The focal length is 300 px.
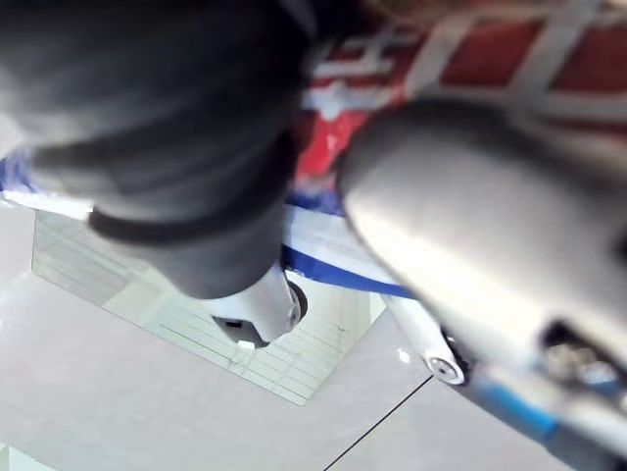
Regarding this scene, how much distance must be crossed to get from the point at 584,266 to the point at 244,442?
988mm

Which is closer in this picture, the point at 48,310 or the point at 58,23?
the point at 58,23

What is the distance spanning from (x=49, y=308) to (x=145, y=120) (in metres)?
0.93

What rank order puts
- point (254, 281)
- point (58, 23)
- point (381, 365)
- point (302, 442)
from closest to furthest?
point (58, 23) → point (254, 281) → point (381, 365) → point (302, 442)

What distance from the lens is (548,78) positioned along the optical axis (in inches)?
2.98

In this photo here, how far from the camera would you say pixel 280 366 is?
2.390 ft

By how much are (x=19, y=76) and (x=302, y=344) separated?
28.05 inches

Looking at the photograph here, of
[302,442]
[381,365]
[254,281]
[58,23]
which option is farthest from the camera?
[302,442]

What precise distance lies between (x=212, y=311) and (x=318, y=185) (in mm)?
55

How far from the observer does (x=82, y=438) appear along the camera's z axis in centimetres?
90.4

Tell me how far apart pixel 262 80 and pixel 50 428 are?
51.60 inches

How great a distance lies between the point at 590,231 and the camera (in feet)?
0.16

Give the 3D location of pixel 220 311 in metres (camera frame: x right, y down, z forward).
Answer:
(-0.026, 0.020, 0.091)

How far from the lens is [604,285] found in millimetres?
49

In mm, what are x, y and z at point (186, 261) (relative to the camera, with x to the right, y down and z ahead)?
(-26, 4, 65)

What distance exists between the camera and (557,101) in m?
0.05

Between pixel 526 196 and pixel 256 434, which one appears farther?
pixel 256 434

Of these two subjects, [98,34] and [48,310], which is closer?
[98,34]

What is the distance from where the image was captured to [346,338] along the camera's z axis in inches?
26.68

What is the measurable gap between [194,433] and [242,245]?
1.00 meters

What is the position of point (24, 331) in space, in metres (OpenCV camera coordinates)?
(-0.730, 0.225, 0.760)

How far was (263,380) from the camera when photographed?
74.7 cm

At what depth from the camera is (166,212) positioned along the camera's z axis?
5.8cm
